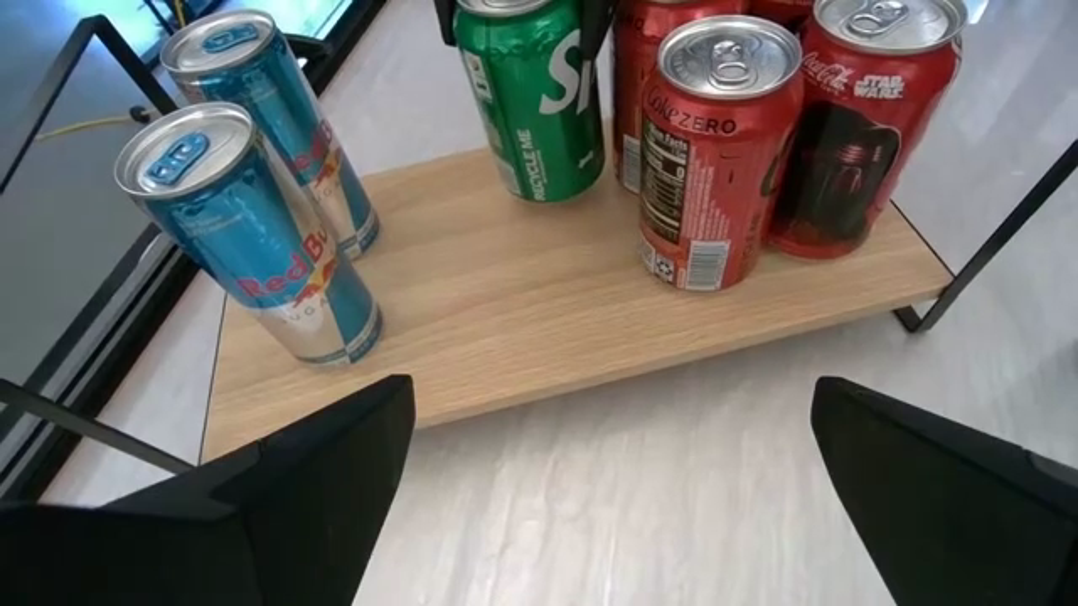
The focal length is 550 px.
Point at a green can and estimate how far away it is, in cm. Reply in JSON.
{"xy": [517, 34], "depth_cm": 23.0}
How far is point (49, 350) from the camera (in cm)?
36.7
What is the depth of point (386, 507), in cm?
9.7
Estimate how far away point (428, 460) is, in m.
0.31
